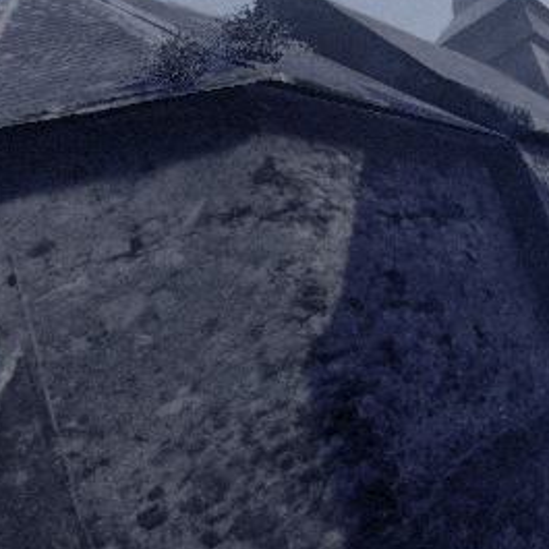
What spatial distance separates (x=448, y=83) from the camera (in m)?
12.4

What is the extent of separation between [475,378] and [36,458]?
5372 millimetres

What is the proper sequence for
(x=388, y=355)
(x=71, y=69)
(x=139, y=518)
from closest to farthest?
(x=139, y=518) < (x=388, y=355) < (x=71, y=69)

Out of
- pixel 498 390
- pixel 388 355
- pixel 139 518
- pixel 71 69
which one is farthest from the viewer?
pixel 498 390

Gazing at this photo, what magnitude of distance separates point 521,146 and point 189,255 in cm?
733

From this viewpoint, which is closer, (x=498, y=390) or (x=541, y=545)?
(x=541, y=545)

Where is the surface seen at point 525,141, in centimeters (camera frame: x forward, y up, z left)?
(1185, 247, -469)

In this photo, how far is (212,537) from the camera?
21.5 ft

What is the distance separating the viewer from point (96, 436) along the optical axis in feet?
22.1

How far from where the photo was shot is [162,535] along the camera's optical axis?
653 centimetres

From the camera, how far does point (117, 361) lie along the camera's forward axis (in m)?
6.92

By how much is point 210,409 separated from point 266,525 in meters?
1.26

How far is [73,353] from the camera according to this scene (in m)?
6.92

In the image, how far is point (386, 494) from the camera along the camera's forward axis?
668 centimetres

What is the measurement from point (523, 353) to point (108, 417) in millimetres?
6414

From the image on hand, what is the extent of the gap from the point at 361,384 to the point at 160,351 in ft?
6.95

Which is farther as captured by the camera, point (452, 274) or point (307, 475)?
point (452, 274)

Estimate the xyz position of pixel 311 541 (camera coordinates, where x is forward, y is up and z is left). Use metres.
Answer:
(6.55, -2.63, -0.40)

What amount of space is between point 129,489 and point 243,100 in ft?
14.2

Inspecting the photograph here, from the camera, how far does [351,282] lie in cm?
763

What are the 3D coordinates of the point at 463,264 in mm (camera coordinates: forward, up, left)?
(9713, 156, -2865)

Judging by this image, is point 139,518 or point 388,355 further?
point 388,355

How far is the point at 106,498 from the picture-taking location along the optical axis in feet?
21.6
